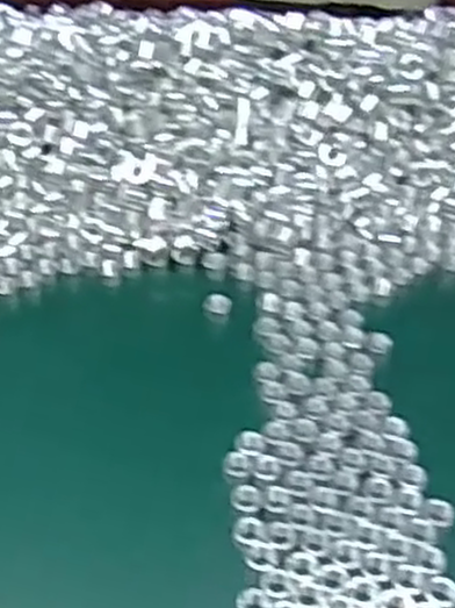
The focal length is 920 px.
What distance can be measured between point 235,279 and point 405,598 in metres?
0.187

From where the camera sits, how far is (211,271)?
46.9cm

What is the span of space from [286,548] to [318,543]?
0.013m

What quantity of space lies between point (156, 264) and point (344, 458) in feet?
0.493

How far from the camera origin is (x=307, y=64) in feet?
1.670

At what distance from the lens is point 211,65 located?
512mm

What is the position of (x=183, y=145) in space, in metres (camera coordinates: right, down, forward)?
(-0.024, -0.084, 0.499)

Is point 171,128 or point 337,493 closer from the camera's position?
point 337,493

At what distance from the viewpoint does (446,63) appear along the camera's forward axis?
1.670 ft

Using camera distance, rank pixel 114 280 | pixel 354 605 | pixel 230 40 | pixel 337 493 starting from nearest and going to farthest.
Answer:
pixel 354 605 → pixel 337 493 → pixel 114 280 → pixel 230 40

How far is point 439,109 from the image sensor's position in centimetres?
50.6

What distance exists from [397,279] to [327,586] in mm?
172

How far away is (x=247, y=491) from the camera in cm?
36.7

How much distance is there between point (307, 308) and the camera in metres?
0.441

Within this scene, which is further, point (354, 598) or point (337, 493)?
point (337, 493)

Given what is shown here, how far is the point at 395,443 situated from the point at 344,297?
8.9 cm

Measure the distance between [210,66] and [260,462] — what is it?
0.237 meters

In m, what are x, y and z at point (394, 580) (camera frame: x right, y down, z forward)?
(0.062, 0.103, 0.339)

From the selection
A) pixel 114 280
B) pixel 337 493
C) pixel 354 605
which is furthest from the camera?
pixel 114 280

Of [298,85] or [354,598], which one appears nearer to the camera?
[354,598]

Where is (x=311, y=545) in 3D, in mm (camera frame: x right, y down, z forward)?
(32, 93, 349)

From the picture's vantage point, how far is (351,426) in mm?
391

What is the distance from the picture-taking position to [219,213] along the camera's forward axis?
0.478m
